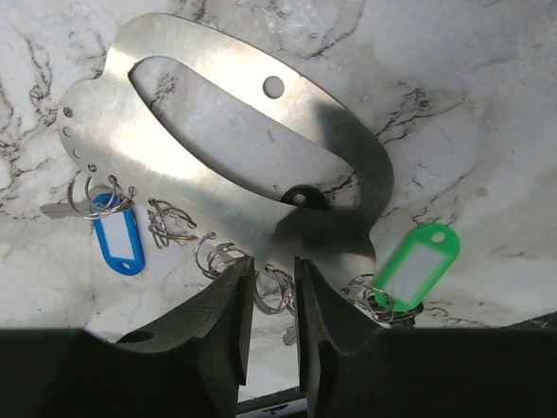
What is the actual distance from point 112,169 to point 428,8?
0.142 m

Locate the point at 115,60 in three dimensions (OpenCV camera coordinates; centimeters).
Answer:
(-6.4, -5.8, 14.8)

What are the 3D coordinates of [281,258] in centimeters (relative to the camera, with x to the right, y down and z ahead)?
(0.1, 2.3, 17.1)

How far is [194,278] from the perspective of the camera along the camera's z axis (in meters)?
0.195

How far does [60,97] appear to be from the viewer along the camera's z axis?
16.1 cm

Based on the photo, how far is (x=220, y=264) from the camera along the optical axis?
0.608ft

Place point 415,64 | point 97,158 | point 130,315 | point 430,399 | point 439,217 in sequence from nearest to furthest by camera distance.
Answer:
point 430,399, point 415,64, point 439,217, point 97,158, point 130,315

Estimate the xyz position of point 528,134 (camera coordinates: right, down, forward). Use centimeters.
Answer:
(8.8, -2.6, 12.7)

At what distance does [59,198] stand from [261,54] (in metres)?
0.128

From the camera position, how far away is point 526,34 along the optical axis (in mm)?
114

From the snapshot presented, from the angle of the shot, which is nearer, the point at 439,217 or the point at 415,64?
the point at 415,64

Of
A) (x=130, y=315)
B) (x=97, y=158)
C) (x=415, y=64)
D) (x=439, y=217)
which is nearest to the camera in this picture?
(x=415, y=64)

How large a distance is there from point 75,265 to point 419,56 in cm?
20.2

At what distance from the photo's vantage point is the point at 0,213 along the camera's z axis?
8.01 inches

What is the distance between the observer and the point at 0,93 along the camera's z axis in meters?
0.167

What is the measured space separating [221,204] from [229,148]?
0.026m

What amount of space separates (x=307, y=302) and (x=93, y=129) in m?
0.126

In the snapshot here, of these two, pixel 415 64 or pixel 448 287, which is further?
pixel 448 287

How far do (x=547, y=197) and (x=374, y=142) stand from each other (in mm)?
68

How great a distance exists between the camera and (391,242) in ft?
0.522

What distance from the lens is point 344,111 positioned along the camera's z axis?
13.7cm

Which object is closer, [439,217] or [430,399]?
[430,399]

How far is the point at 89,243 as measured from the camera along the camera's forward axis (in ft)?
0.655
